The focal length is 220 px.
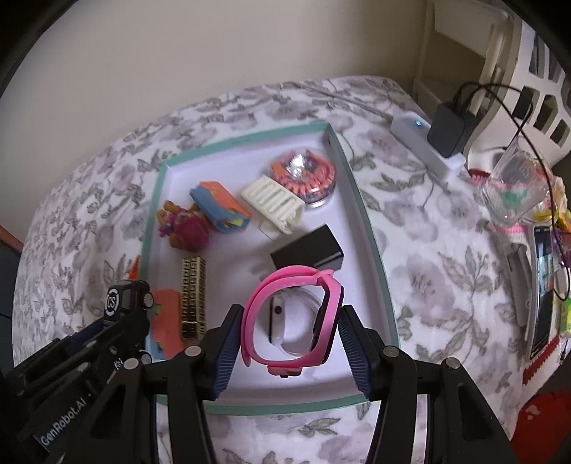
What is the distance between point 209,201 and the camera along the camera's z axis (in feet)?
0.67

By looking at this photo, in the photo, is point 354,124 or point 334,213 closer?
point 334,213

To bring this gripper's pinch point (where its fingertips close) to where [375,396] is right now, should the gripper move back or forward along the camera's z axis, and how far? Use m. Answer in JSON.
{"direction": "back", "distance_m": 0.066}

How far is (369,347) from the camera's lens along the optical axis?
0.08m

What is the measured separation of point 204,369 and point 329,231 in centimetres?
13.1

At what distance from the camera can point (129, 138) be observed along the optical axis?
0.36 m

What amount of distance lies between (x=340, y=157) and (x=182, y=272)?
21.0cm

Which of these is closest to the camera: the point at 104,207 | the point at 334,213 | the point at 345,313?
the point at 345,313

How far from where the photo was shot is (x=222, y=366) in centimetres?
7.7

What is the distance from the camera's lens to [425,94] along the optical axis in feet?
1.08

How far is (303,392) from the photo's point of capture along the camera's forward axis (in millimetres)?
162

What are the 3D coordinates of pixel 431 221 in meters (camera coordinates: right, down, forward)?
(0.159, -0.034, 0.209)

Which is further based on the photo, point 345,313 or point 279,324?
point 279,324

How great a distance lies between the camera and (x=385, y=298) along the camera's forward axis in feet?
0.54

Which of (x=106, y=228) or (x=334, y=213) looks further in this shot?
(x=106, y=228)

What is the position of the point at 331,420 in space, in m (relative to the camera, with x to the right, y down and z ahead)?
(0.037, 0.148, 0.149)

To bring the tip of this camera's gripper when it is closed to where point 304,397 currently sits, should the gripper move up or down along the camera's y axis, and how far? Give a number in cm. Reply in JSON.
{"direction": "down", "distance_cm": 8.9}

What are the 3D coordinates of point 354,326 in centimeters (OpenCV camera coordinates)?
(3.1, 3.5, 9.7)

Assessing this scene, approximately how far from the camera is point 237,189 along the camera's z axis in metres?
0.25

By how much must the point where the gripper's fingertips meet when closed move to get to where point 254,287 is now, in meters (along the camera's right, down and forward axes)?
(-0.033, -0.003, 0.073)

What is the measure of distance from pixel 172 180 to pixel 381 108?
1.169ft

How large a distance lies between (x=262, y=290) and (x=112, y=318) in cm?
10.5

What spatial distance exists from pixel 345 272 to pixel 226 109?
1.160 feet

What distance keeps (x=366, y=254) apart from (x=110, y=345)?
215mm

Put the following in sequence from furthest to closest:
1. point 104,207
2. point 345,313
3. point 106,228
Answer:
point 104,207, point 106,228, point 345,313

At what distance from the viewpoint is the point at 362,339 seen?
0.09m

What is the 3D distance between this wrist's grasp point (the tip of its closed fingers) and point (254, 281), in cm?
8.2
